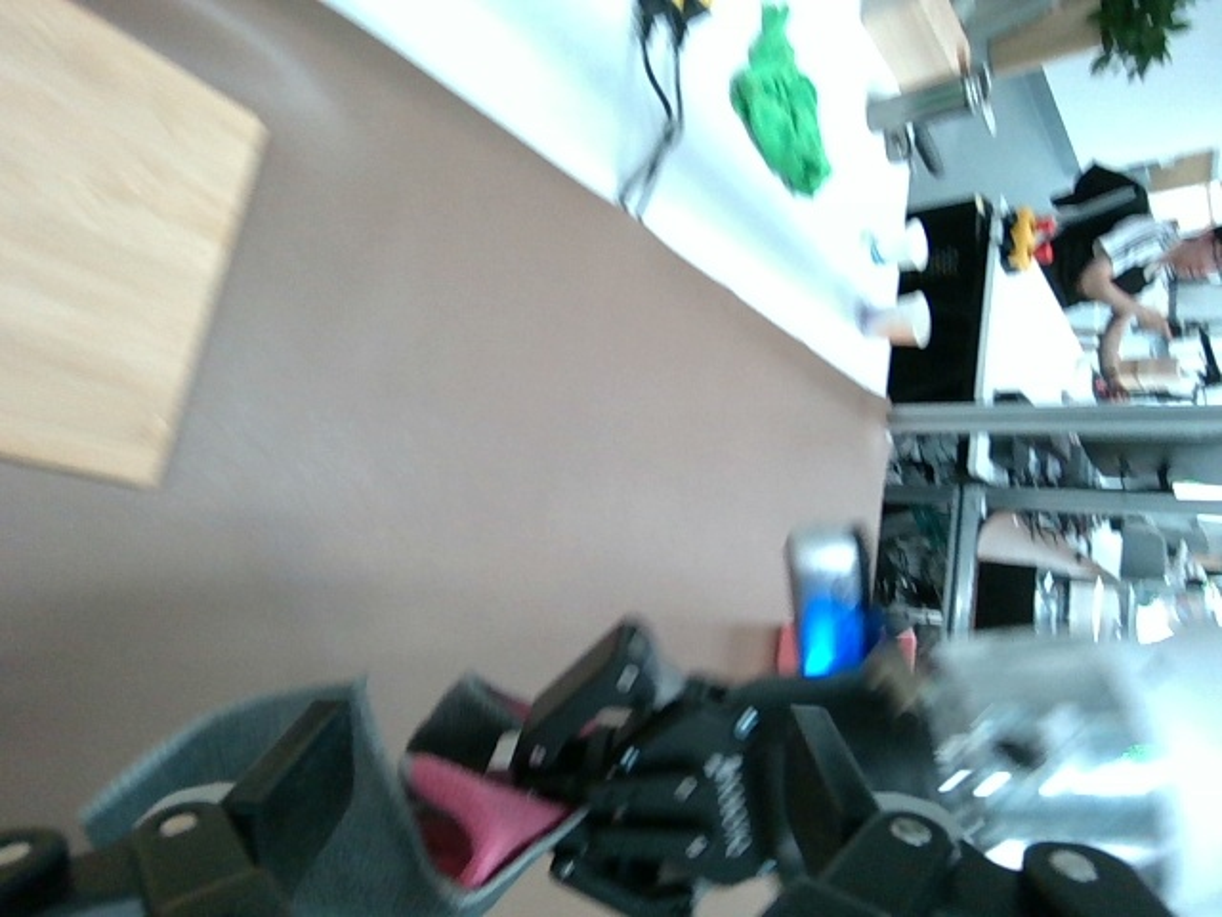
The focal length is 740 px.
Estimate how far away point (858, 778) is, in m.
0.120
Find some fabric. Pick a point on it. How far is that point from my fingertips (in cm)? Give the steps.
Where the fingertips would meet: pixel (570, 746), depth ~ 16.4 cm
Fabric: pixel (774, 96), depth ~ 93.2 cm
Forward = object depth - fingertip depth = 93.2 - 16.4 = 76.8 cm
Right of the fingertips ~ 20.9 cm
Down from the fingertips ~ -53.1 cm
Straight-line distance = sqrt(forward**2 + right**2 + down**2) = sqrt(76.8**2 + 20.9**2 + (-53.1)**2) = 95.7 cm
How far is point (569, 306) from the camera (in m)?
0.691
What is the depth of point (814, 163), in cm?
101.0
